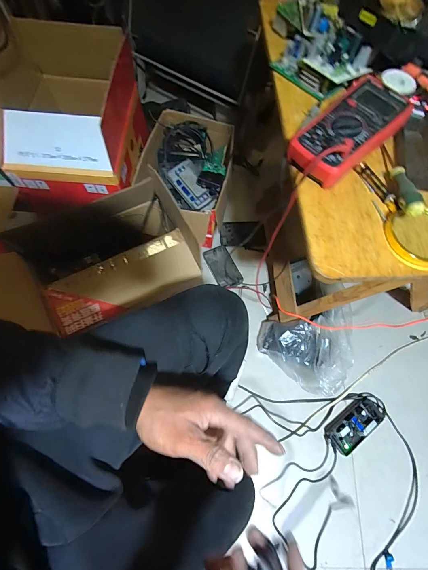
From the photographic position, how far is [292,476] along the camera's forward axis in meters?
0.71

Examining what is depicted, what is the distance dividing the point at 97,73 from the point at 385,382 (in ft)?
4.08

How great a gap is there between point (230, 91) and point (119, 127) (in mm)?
577

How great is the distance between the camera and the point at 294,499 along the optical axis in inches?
26.45

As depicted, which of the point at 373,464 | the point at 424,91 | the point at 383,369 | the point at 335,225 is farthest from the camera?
the point at 383,369

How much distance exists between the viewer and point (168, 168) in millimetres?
929

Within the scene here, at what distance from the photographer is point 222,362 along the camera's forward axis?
1.362ft

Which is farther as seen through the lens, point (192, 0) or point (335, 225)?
point (192, 0)

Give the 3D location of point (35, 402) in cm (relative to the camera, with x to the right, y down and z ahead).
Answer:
(-17.2, 11.5, 28.3)

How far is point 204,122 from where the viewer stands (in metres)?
0.96

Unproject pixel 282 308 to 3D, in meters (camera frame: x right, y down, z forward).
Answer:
(0.199, 0.068, 0.801)

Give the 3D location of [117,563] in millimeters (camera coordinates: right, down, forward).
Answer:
(-117, 339, 343)

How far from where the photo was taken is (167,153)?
3.247 feet

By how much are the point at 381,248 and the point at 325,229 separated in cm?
7.7

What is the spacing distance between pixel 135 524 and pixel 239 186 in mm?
1023

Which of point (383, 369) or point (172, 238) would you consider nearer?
point (172, 238)

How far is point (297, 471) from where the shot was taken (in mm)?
713

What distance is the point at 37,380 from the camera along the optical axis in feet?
0.93

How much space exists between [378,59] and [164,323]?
559 mm

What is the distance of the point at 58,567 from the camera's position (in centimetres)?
29.7

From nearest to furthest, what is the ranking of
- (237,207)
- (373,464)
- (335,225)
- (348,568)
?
(335,225) < (348,568) < (373,464) < (237,207)

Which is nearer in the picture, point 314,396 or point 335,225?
point 335,225

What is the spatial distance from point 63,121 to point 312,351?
867 millimetres
